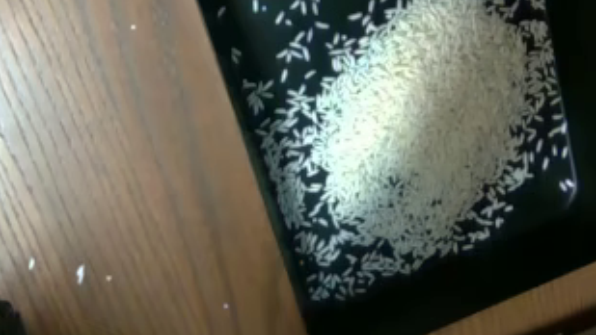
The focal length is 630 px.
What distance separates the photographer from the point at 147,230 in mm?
316

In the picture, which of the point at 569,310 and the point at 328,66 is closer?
the point at 328,66

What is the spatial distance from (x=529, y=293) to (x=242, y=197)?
18.5 cm

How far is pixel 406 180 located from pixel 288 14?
0.353ft

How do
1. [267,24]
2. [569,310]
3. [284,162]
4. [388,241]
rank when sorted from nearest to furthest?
[267,24], [284,162], [388,241], [569,310]

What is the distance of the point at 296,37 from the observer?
0.299 meters

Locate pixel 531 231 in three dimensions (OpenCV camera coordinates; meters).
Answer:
(0.134, 0.037, 0.360)

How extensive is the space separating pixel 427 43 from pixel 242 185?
0.117 m

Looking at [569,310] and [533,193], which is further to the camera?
[569,310]

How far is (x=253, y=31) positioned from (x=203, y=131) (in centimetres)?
5.5

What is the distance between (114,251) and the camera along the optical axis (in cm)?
31.5

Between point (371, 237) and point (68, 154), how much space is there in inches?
6.27

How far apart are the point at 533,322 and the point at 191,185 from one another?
8.77 inches

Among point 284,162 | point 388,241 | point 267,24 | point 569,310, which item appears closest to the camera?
point 267,24

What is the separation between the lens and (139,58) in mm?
290

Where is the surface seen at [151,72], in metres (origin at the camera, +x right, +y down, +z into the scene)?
(-0.069, -0.045, 0.293)

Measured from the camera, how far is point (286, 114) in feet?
1.015

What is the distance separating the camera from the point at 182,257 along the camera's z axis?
1.062 ft

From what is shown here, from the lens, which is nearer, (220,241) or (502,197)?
(220,241)

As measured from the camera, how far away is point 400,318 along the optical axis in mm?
349

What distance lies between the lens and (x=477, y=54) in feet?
1.037

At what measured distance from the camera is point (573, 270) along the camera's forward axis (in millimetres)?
345

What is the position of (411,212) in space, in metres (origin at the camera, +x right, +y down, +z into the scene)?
(0.061, 0.024, 0.340)
